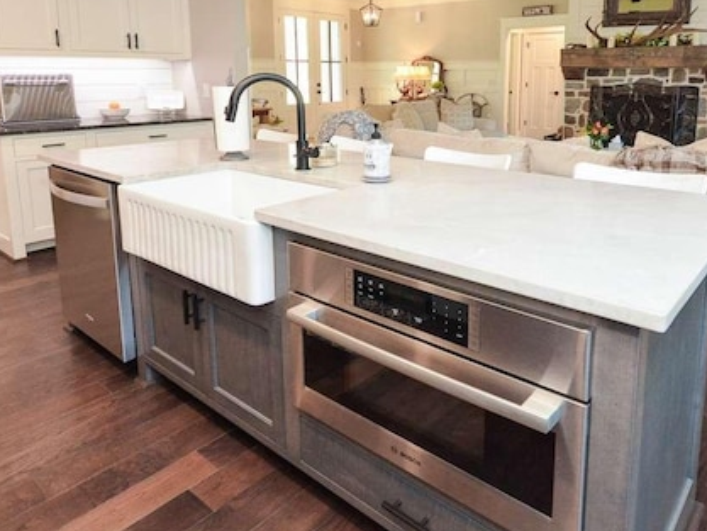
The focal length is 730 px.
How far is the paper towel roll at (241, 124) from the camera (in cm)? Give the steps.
Opposite edges: (230, 86), (234, 153)
Actual span ≈ 26.0 cm
Span in the image = √((234 - 230)² + (153 - 86)²) = 67 px
Depth = focal length · actual span / span in the image = 730 · 26.0 / 67 = 283.3 cm
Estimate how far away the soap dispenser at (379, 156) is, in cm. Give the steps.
Opposite edges: (377, 124), (376, 182)
Actual span ≈ 18.1 cm
Span in the image = √((377 - 376)² + (182 - 124)²) = 58 px
Depth = focal length · actual span / span in the image = 730 · 18.1 / 58 = 227.8 cm
